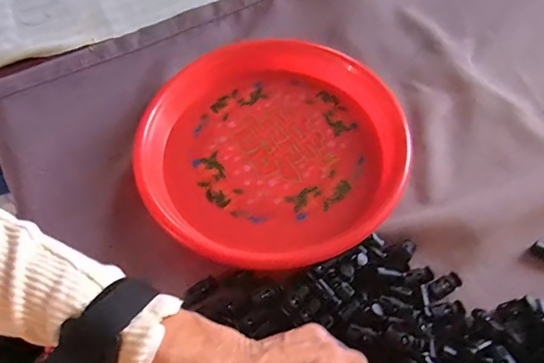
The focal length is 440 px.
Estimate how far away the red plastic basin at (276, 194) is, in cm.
42.0
